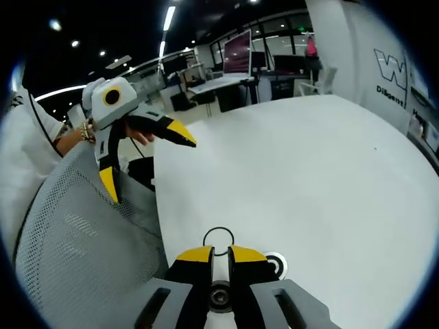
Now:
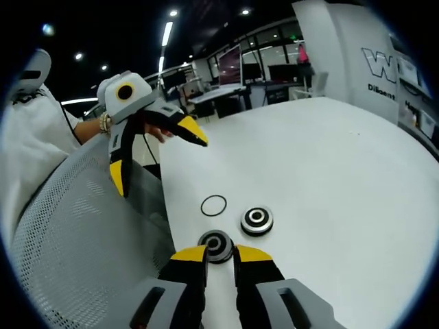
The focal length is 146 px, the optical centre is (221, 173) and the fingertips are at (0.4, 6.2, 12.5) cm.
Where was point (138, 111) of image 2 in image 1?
[123, 116]
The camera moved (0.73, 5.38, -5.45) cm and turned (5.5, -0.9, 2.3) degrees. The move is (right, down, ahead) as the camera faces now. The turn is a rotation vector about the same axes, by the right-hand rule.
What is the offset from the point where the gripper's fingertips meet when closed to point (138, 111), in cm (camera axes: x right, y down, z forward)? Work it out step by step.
Same point in image 1: (123, 116)
Lens distortion: too large to triangulate
Estimated depth ~ 19.1 cm
Right of the camera ~ -13.3 cm
Down from the camera ~ -10.0 cm
From the fingertips = (right, down, depth) - fingertips = (-13.3, -10.0, 19.1) - (0.4, 6.2, 12.5) = (-13.7, -16.2, 6.6) cm
Is that point where the fingertips would close? no
